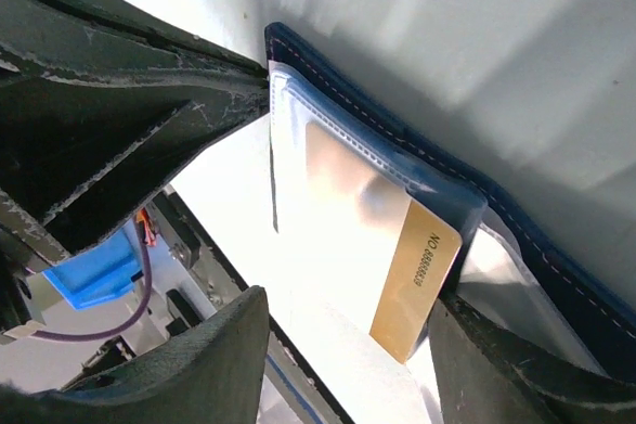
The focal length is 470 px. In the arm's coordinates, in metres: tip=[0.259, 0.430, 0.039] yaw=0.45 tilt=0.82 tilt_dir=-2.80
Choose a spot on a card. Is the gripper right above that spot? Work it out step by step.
Card: at (414, 285)
Going straight down, the gripper lands at: (368, 276)
Error right in the image: about 0.018 m
Error up in the image: about 0.012 m
Image right, in the arm's axes = (cos(yaw), sin(yaw)) = (cos(0.45), sin(0.45)) = (0.900, 0.435)
Image up, in the arm's axes = (-sin(yaw), cos(yaw)) = (-0.435, 0.900)
Move = error right * image right + error up * image up = 0.018 * (0.900, 0.435) + 0.012 * (-0.435, 0.900) = (0.011, 0.019) m
Target = tip + move = (0.259, 0.430) + (0.011, 0.019) = (0.270, 0.449) m
Length of the move = sqrt(0.011^2 + 0.019^2) = 0.022 m
Lined up (within 0.02 m)? 0.022 >= 0.02, so no
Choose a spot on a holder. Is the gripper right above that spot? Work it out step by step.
Holder: at (558, 280)
Going straight down, the gripper lands at: (368, 276)
Error right in the image: about 0.051 m
Error up in the image: about 0.037 m
Image right, in the arm's axes = (cos(yaw), sin(yaw)) = (cos(0.45), sin(0.45)) = (0.900, 0.435)
Image up, in the arm's axes = (-sin(yaw), cos(yaw)) = (-0.435, 0.900)
Move = error right * image right + error up * image up = 0.051 * (0.900, 0.435) + 0.037 * (-0.435, 0.900) = (0.030, 0.055) m
Target = tip + move = (0.259, 0.430) + (0.030, 0.055) = (0.289, 0.485) m
Length of the move = sqrt(0.030^2 + 0.055^2) = 0.063 m
Lined up (within 0.02 m)? 0.063 >= 0.02, so no
